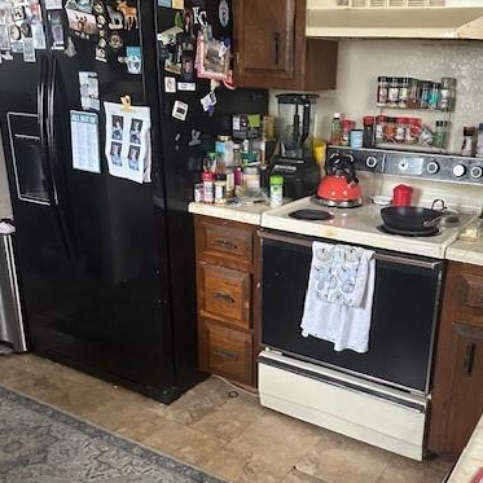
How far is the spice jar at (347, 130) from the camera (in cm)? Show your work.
Edges: (348, 118), (345, 145)
Real size ≈ 13.2 cm
Size in pixels = sqrt((348 - 345)^2 + (145 - 118)^2) = 27 px
Focal length ≈ 590 px
Distance from the camera = focal length * real size / size in pixels = 590 * 13.2 / 27 = 288.4 cm
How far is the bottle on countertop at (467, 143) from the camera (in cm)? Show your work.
Edges: (470, 126), (467, 157)
Real size ≈ 13.2 cm
Size in pixels = sqrt((470 - 467)^2 + (157 - 126)^2) = 31 px
Distance from the camera = focal length * real size / size in pixels = 590 * 13.2 / 31 = 251.2 cm
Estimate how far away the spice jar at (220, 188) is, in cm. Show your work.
Edges: (220, 177), (220, 203)
Real size ≈ 11.7 cm
Size in pixels = 203 - 177 = 26 px
Distance from the camera = focal length * real size / size in pixels = 590 * 11.7 / 26 = 265.5 cm
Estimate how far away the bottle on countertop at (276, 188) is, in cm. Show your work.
Edges: (276, 174), (276, 206)
Real size ≈ 14.1 cm
Size in pixels = 206 - 174 = 32 px
Distance from the camera = focal length * real size / size in pixels = 590 * 14.1 / 32 = 260.0 cm
